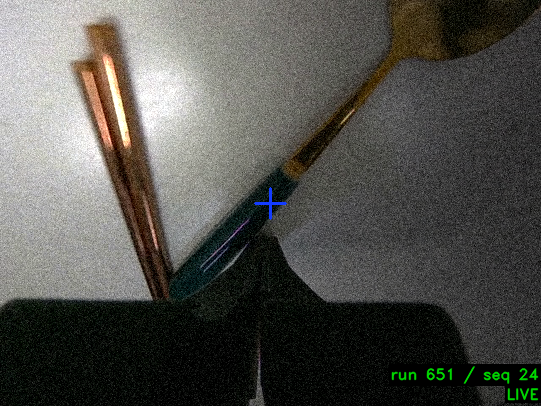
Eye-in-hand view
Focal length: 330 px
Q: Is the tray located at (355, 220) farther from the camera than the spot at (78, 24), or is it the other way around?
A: The tray located at (355, 220)
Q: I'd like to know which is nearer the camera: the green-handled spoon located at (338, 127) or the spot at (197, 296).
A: The spot at (197, 296)
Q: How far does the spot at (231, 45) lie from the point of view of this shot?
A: ~106 mm
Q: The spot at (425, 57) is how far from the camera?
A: ~104 mm
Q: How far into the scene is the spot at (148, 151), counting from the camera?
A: ~125 mm
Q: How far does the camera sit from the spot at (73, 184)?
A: ~132 mm
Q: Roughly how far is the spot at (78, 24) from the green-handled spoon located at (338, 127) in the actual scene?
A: ~90 mm
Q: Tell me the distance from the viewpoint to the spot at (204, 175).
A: ~131 mm
